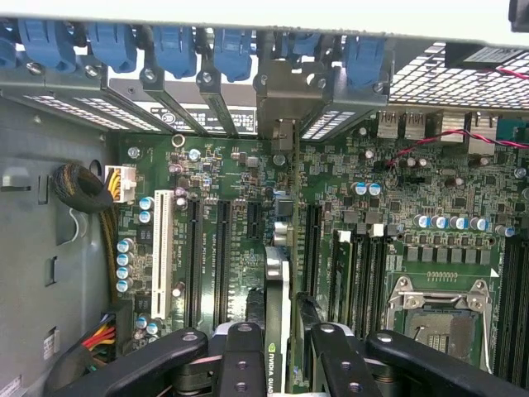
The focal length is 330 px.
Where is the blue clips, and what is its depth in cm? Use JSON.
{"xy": [174, 45], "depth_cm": 10.0}
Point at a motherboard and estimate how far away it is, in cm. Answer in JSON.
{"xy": [397, 190], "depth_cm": 22.7}
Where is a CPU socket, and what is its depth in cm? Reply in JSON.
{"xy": [438, 314], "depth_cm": 23.1}
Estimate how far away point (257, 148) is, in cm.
22.5
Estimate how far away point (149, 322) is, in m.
0.225
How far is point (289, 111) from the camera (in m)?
0.136
